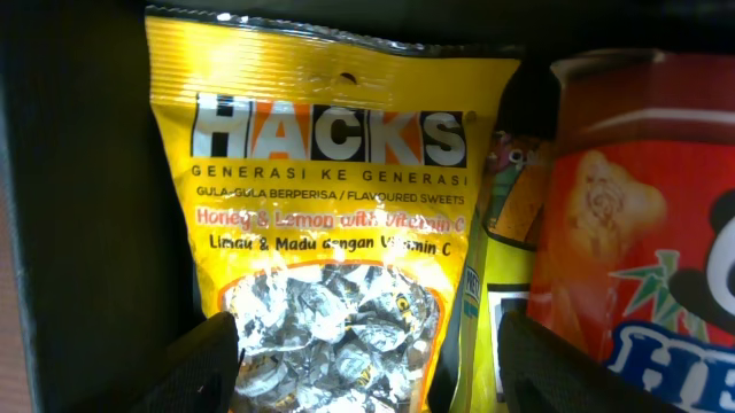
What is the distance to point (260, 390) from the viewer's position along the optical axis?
138 millimetres

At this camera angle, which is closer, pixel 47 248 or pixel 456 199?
pixel 47 248

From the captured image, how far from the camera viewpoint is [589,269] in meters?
0.08

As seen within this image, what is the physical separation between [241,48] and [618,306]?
0.380 feet

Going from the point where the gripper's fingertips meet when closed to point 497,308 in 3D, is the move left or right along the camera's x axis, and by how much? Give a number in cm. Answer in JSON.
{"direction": "right", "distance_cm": 4.2}

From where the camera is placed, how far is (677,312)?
6.9cm

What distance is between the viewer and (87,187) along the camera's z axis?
0.09 meters

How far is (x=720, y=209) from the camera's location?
0.07m

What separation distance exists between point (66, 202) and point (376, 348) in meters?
0.10

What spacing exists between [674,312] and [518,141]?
0.06m

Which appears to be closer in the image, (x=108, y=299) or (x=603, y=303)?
(x=603, y=303)

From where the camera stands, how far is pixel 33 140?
0.254ft

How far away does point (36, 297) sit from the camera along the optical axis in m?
0.08

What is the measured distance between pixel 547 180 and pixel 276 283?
3.64 inches

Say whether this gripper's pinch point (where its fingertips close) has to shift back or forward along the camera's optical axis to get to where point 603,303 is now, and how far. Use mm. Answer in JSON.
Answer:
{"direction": "back", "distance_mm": 18}

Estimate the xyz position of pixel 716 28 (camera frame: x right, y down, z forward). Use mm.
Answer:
(66, -33, 69)

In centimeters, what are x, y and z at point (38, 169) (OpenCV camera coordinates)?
(-7.0, -0.8, 7.9)

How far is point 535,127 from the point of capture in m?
0.11

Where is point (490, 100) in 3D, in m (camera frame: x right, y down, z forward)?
(0.040, -0.033, 0.118)

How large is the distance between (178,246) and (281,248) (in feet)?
0.14

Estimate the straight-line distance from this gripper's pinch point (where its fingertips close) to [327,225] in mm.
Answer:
39

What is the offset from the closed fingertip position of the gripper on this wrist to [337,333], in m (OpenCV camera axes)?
(-0.009, 0.010, 0.035)

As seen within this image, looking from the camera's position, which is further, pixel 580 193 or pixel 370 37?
pixel 370 37

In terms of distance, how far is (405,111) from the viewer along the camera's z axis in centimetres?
11.9

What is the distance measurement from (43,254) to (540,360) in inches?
4.24
